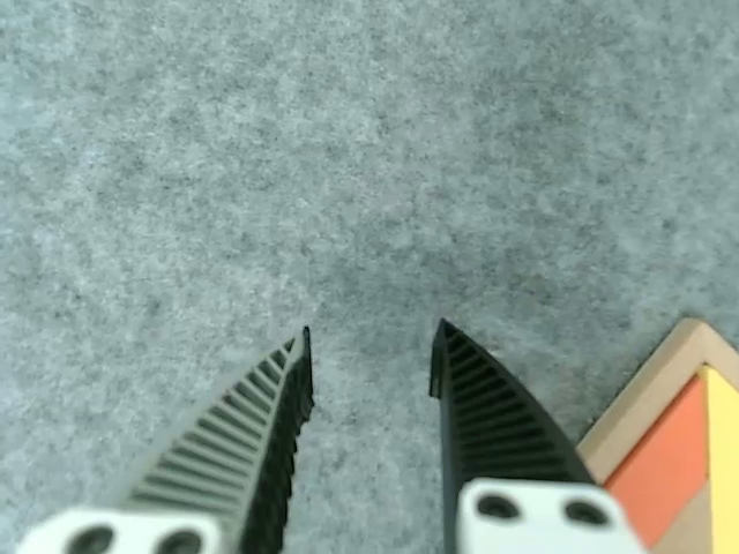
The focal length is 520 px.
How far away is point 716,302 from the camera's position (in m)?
0.184

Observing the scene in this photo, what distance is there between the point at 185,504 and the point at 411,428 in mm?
102

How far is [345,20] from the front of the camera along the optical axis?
0.548 ft

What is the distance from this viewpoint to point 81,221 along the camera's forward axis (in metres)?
0.154

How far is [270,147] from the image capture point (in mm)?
162

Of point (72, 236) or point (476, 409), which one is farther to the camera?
point (72, 236)

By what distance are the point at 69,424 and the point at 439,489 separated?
11.7cm

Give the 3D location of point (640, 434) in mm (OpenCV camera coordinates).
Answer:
(88, 51, 170)

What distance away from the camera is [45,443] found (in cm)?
15.7

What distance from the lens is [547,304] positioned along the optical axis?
0.176 m

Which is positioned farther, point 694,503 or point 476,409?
point 694,503

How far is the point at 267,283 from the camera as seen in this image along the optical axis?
16.1cm

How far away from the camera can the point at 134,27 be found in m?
0.158

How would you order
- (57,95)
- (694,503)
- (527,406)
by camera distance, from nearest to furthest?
(527,406) → (57,95) → (694,503)

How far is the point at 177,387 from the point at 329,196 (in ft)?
0.247

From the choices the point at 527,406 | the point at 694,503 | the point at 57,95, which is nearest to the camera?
the point at 527,406

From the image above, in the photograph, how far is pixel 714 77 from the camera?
18.3 centimetres

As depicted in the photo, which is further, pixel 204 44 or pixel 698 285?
pixel 698 285

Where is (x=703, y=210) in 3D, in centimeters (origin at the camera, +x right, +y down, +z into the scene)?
(11.8, -2.4, 18.3)

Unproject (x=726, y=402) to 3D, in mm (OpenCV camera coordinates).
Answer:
(120, 42, 175)

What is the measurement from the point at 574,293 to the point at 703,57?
96 millimetres

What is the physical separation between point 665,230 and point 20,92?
8.27 inches

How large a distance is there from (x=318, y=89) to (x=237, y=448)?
0.117m
